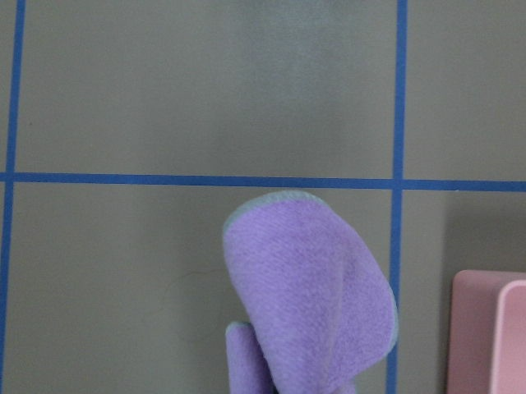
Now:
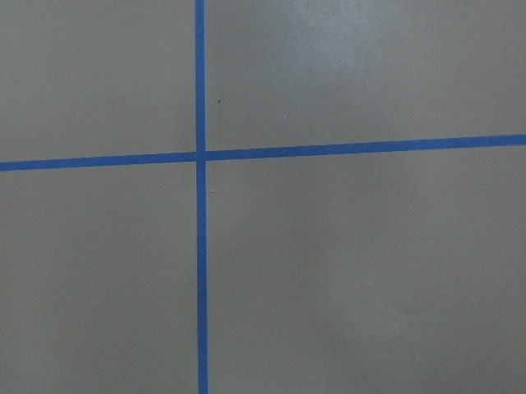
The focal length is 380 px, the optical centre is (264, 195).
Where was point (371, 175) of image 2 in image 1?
[167, 206]
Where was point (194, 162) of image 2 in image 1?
[4, 183]
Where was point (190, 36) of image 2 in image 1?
[7, 56]
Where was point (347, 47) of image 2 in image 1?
[154, 80]
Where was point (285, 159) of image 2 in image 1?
[89, 185]
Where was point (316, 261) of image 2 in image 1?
[110, 285]
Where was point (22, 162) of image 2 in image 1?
out of view
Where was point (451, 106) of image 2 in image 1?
[244, 145]
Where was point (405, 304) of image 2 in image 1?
[188, 330]
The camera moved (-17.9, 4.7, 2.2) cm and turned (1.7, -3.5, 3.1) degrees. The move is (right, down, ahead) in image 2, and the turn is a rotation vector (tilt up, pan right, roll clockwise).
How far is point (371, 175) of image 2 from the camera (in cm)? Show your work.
In image 1: (167, 206)
Lens distortion: small
Corrected for the turn = (167, 206) rotated by (-1.7, 3.5, -3.1) degrees = (192, 222)
Parallax in x = 192 − 371 = -179 px
Pixels from centre = 192 − 264 = -72 px
Depth = (focal length × move right − pixels from centre × move ahead) ÷ parallax = (380 × (-17.9) − (-72) × 2.2) ÷ (-179) = (-6802 − (-158.4)) ÷ (-179) = -6643.6 ÷ (-179) = 37.1 cm
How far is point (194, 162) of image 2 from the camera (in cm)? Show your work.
In image 1: (4, 183)
Lens distortion: small
Corrected for the turn = (4, 183) rotated by (-1.7, 3.5, -3.1) degrees = (37, 207)
Parallax in x = 37 − 194 = -157 px
Pixels from centre = 37 − 264 = -227 px
Depth = (focal length × move right − pixels from centre × move ahead) ÷ parallax = (380 × (-17.9) − (-227) × 2.2) ÷ (-157) = (-6802 − (-499.4)) ÷ (-157) = -6302.6 ÷ (-157) = 40.1 cm
